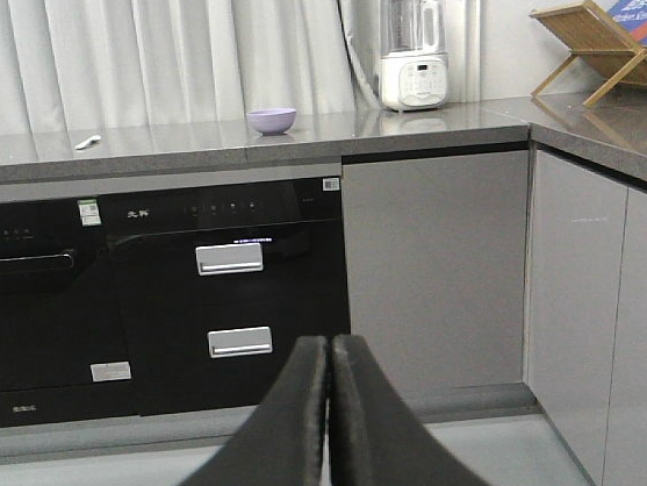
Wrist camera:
1. How far is pixel (94, 44) from me, looking through this camera? Round it.
1.9 m.
2. Between pixel (634, 37) and pixel (59, 116), how much farther out is the latter? Round it.
0.5 m.
3. Which is nearer to us in this shot, pixel (534, 414) or pixel (43, 211)?
Pixel (43, 211).
4. the depth at pixel (81, 379)? Round it.
1.6 m.
5. How far is pixel (143, 261) from me, looking through this camera? Round it.
1.5 m.
